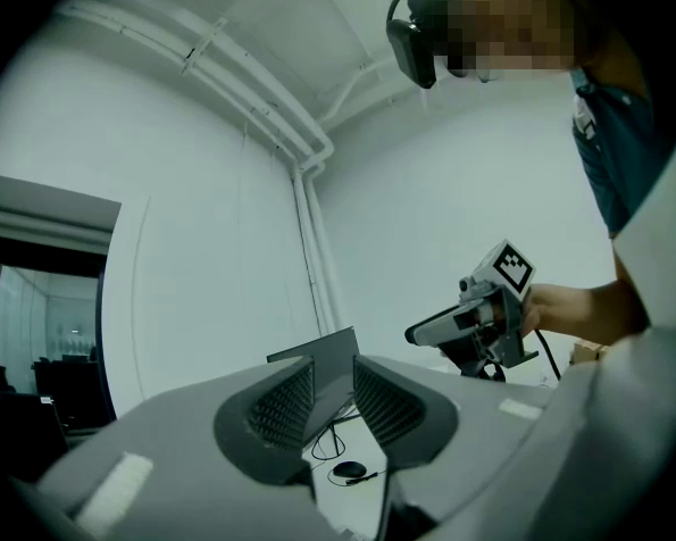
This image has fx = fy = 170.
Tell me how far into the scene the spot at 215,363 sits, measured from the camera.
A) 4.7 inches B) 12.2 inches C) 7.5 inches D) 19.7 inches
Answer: D)
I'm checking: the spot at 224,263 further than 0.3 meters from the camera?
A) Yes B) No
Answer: A)
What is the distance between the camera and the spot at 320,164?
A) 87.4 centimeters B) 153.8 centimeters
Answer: B)
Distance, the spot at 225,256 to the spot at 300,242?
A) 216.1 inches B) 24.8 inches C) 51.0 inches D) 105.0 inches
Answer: B)
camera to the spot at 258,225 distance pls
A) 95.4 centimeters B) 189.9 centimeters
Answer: A)
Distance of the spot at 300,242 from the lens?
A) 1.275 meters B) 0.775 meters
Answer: A)
